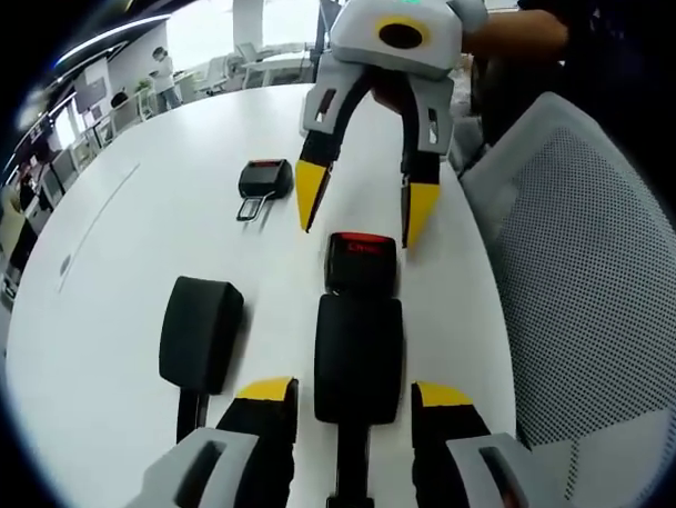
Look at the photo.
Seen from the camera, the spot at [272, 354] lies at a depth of 0.145m.
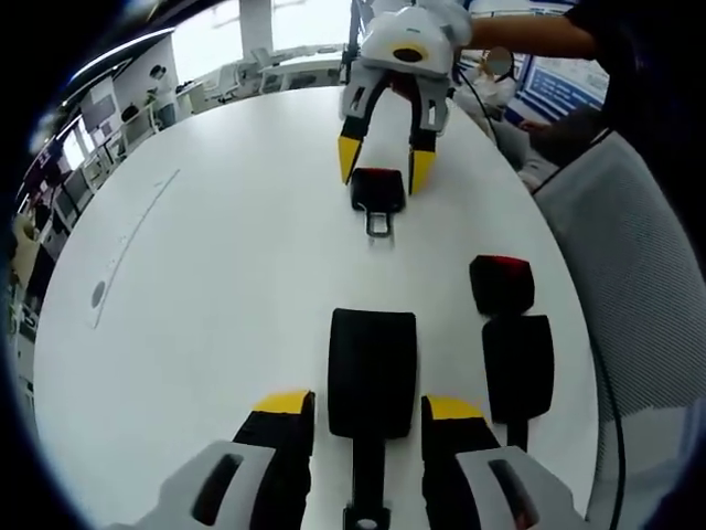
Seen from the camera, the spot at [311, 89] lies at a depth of 0.451m.
